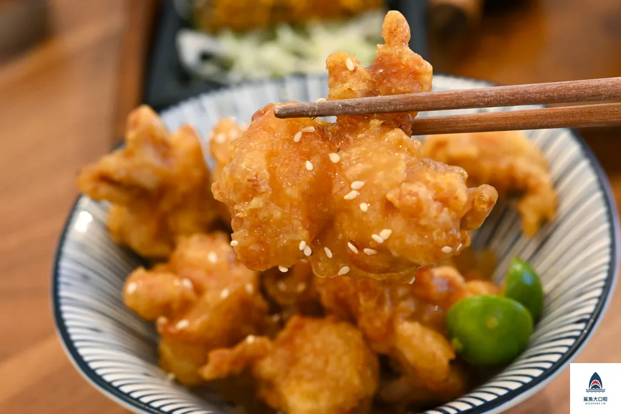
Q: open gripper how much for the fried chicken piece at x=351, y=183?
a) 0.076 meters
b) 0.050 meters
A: a)
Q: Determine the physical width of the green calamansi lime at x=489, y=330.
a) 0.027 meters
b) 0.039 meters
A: a)
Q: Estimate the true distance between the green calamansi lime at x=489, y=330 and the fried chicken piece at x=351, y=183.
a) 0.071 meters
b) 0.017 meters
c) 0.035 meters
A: a)
